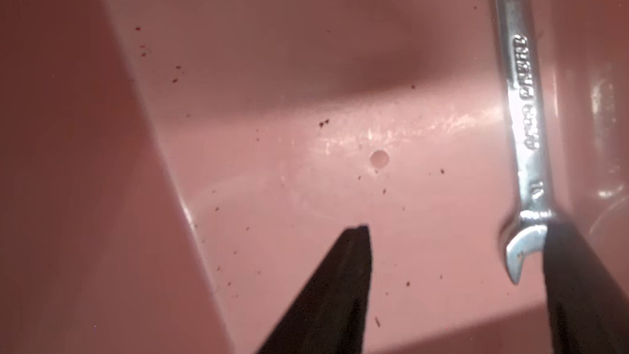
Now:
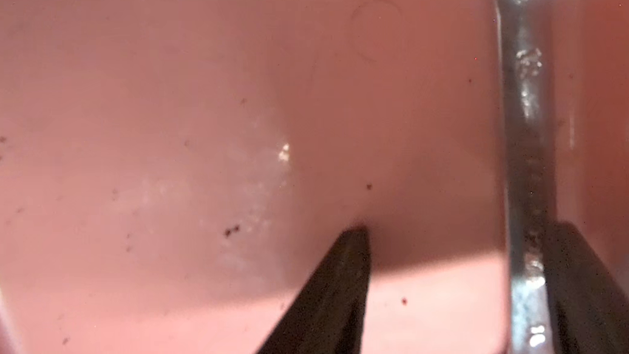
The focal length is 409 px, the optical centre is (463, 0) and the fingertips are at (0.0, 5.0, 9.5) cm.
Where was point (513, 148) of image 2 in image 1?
[508, 52]
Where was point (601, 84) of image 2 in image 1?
out of view
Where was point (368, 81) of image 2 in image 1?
[408, 12]
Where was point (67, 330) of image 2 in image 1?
[217, 201]
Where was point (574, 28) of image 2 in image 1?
out of view
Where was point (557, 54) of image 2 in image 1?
out of view
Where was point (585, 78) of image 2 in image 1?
out of view
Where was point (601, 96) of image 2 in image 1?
[561, 7]
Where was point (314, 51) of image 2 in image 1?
out of view
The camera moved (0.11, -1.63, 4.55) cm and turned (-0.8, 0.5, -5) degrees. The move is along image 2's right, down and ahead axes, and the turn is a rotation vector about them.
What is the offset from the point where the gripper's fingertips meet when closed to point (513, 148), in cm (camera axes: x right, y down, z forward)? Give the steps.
In image 1: (508, 52)
Lens distortion: small
Without the rotation = (508, 52) rotated by (0.8, -0.5, 5) degrees = (500, 50)
Parallax in y = 50 - 148 = -98 px
Pixels from centre = 50 - 0 = 50 px
Depth = (focal length · move down - pixels from centre · move ahead) / parallax = (409 · (-1.63) - 50 · 4.55) / (-98) = (-666.67 - 227.5) / (-98) = -894.17 / (-98) = 9.1 cm
Right of the camera ≈ 1.1 cm
Down from the camera ≈ 3.1 cm
From the fingertips = (right, down, depth) - fingertips = (1.1, 3.1, 9.1) - (0.0, 5.0, 9.5) = (1.1, -1.9, -0.4) cm
Between the fingers? no
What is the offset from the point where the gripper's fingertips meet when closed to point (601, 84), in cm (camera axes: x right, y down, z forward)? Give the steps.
In image 1: out of view, so can't triangulate
Depth ≈ 8.8 cm
Right of the camera = (x - centre x) · depth / focal length = (601 - 463) · 8.8 / 409 = 3.0 cm
Down from the camera = (y - centre y) · depth / focal length = (84 - 0) · 8.8 / 409 = 1.8 cm
From the fingertips = (right, down, depth) - fingertips = (3.0, 1.8, 8.8) - (0.0, 5.0, 9.5) = (3.0, -3.2, -0.7) cm
Between the fingers? no
